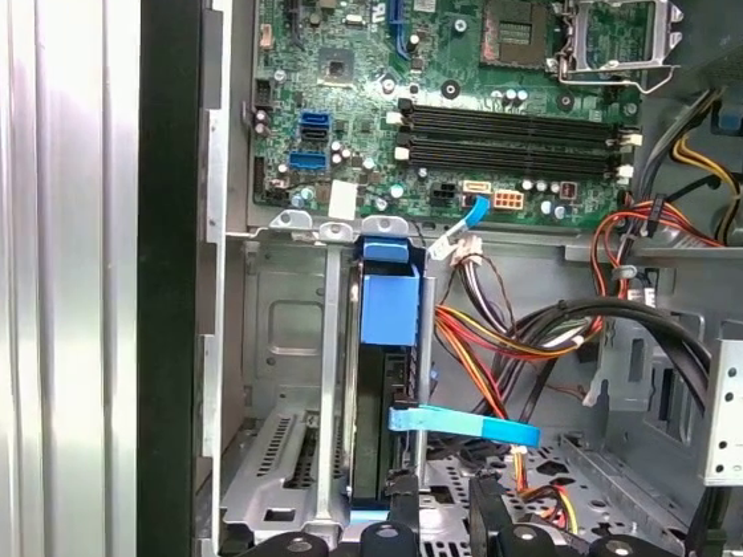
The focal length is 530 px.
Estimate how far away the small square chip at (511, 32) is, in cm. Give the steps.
Real span ≈ 4.2 cm
Edges: (483, 30), (547, 36)
Span in pixels = √((547 - 483)² + (36 - 30)²) = 64 px
Distance = focal length × real span / span in pixels = 530 × 4.2 / 64 = 34.8 cm
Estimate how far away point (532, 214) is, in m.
0.34
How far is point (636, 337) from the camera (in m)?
0.31
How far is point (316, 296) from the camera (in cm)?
35.0
